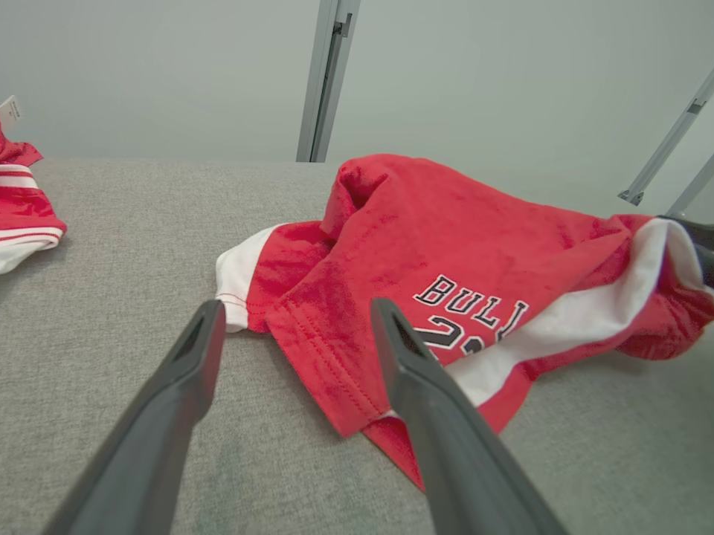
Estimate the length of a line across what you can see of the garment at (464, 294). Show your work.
Real size: about 14.7 cm
Opposite edges: (391, 154), (521, 403)
Size in pixels = sqrt((521 - 391)^2 + (403 - 154)^2) = 281 px
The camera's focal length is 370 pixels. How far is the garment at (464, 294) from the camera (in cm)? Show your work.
Distance from the camera = focal length * real size / size in pixels = 370 * 14.7 / 281 = 19.4 cm
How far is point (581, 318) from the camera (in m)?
0.172
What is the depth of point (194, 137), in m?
0.628
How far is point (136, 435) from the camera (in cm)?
6.3
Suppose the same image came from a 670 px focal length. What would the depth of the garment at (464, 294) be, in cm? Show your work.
Distance from the camera = focal length * real size / size in pixels = 670 * 14.7 / 281 = 35.0 cm
